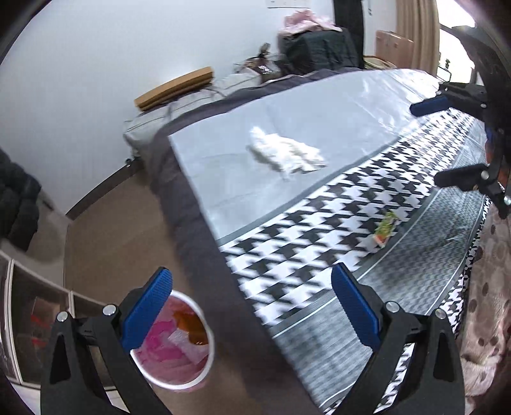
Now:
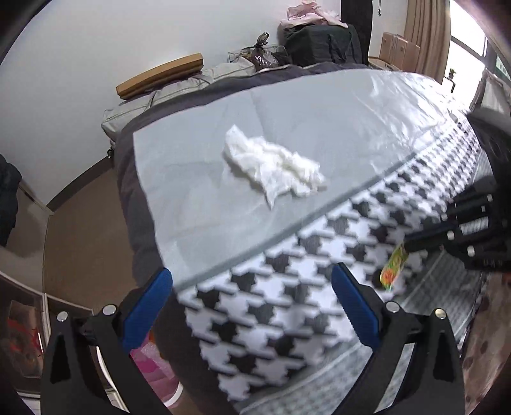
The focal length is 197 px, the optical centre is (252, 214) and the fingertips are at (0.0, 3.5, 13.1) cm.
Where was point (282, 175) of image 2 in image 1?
[292, 158]
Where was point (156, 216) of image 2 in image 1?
[202, 193]
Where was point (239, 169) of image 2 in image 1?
[261, 156]
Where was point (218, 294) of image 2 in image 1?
[252, 242]
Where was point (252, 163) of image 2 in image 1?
[271, 151]
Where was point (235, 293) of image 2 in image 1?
[265, 240]
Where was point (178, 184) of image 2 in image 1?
[214, 170]
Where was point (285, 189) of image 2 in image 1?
[295, 168]
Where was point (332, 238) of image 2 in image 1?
[332, 199]
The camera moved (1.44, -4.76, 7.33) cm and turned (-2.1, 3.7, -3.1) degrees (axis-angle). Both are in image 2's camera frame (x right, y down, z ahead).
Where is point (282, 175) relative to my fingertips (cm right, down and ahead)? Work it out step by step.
In image 1: (292, 158)
Lens distortion: too large to triangulate
Depth by eye ≈ 19.7 cm
Right of the camera = (x - centre x) · depth / focal length = (282 - 252) · 19.7 / 197 = 3.0 cm
Down from the camera = (y - centre y) · depth / focal length = (175 - 214) · 19.7 / 197 = -3.9 cm
Offset = (right, down, depth) - fingertips = (3.0, -3.9, 19.7) - (0.0, 3.5, 13.1) = (3.0, -7.4, 6.6) cm
If I closed now, would that point be between the fingertips? no
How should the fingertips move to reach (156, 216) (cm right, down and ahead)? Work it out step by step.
In image 1: (202, 193)
Lens distortion: small
With the camera's turn undone = (202, 193) rotated by (2.1, -3.7, 3.1) degrees = (189, 182)
Disparity in y = 182 - 216 = -34 px
Pixels from centre = 182 - 214 = -32 px
Depth = (focal length · move down - pixels from centre · move ahead) / disparity = (197 · (-4.76) - (-32) · 7.33) / (-34) = (-937.72 - (-234.56)) / (-34) = -703.16 / (-34) = 20.7 cm
Right of the camera ≈ -11.0 cm
Down from the camera ≈ 0.3 cm
Offset = (right, down, depth) - fingertips = (-11.0, 0.3, 20.7) - (0.0, 3.5, 13.1) = (-11.0, -3.2, 7.6) cm
If I closed now, would that point be between the fingertips? no
